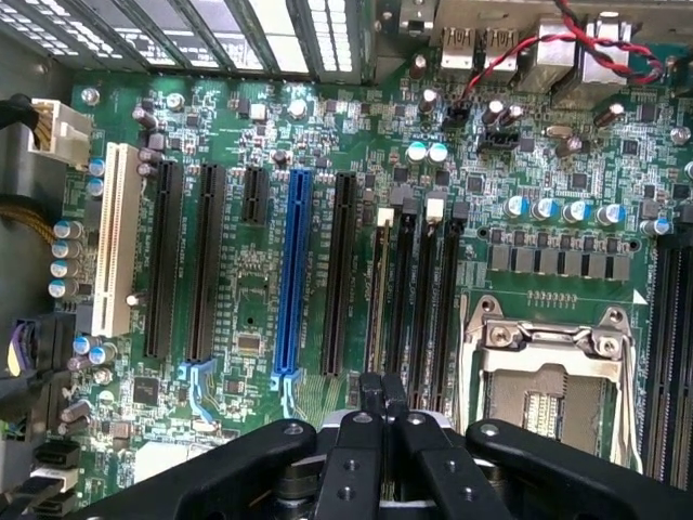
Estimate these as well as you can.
Query: How far back is the CPU socket at x=546, y=385 relative to the spot at x=28, y=390, as seen by the camera?
Result: 3.9 cm
Query: Please tell me the depth of the ram at x=378, y=298 as seen from the camera.
Result: 19.1 cm
Query: the depth at the motherboard at x=249, y=313?
Result: 19.7 cm
Query: Would you say the spot at x=539, y=96 sits under 40 cm away from the camera? (yes/no)
Result: Yes
Query: The spot at x=366, y=80 is how far from the camera?
Result: 19.1 cm
Query: Give me the range from the camera to the spot at x=561, y=301.
Result: 18.8 cm
Query: camera to the spot at x=613, y=459 distance pls
Result: 18.2 cm
